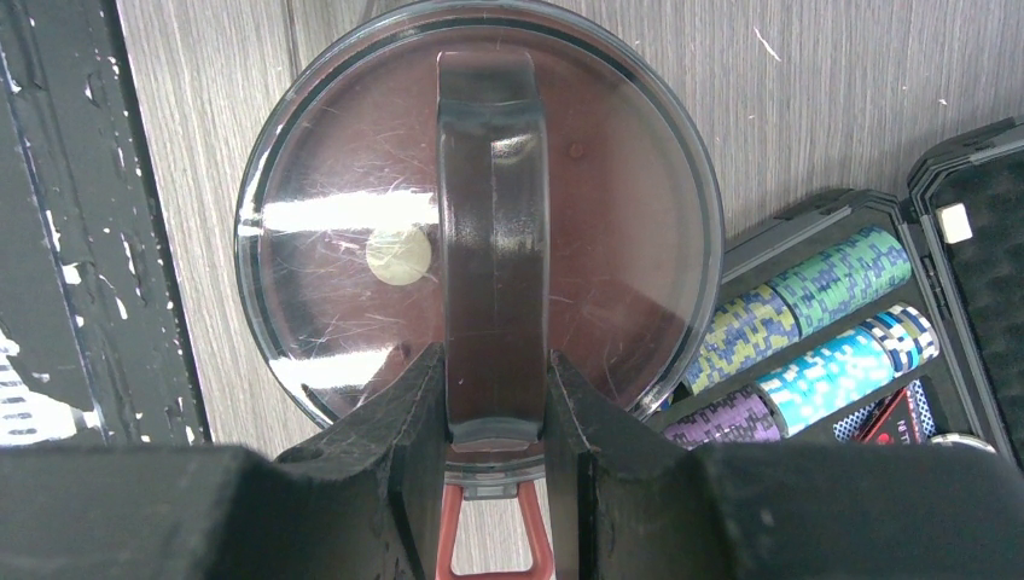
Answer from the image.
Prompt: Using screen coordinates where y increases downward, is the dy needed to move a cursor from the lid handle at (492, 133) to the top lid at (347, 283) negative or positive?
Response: positive

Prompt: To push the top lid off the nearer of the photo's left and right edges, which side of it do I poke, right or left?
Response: right

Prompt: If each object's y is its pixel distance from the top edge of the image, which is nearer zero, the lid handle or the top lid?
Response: the lid handle

